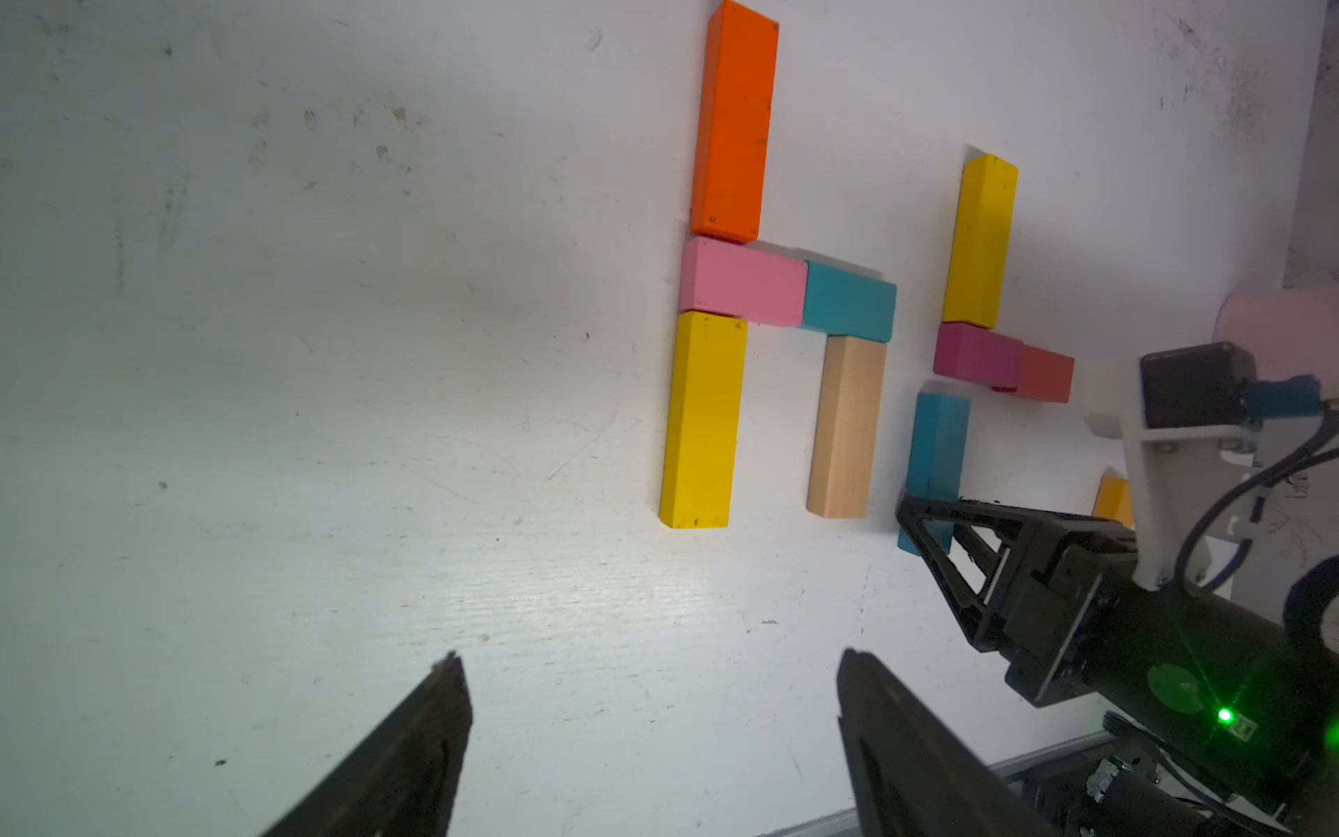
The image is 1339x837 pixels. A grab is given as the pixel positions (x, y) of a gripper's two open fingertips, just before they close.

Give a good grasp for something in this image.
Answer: [[796, 379], [810, 218]]

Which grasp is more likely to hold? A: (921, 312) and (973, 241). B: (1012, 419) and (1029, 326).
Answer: B

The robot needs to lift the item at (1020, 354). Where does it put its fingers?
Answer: [[1016, 415], [1017, 324]]

